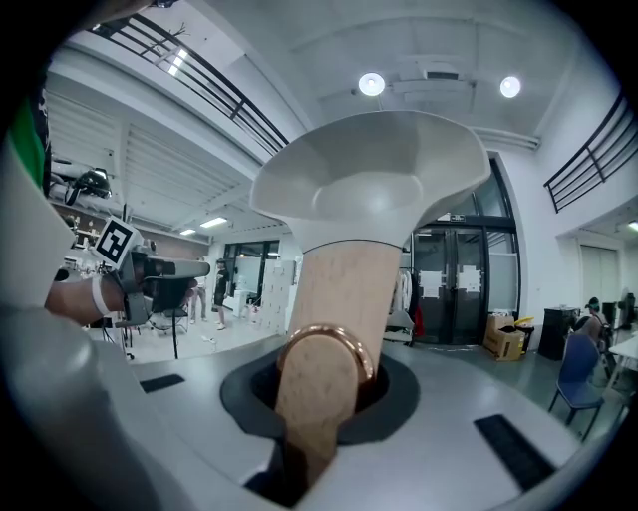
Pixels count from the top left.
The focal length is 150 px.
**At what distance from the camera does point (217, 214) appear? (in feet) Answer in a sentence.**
The camera is separated from point (217, 214) by 11.5ft.

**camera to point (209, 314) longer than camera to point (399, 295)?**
Yes

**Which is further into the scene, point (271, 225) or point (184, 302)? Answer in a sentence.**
Given point (271, 225) and point (184, 302), the farther one from the lens is point (271, 225).

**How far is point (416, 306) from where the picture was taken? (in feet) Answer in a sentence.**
From the look of it, point (416, 306) is 8.2ft from the camera.

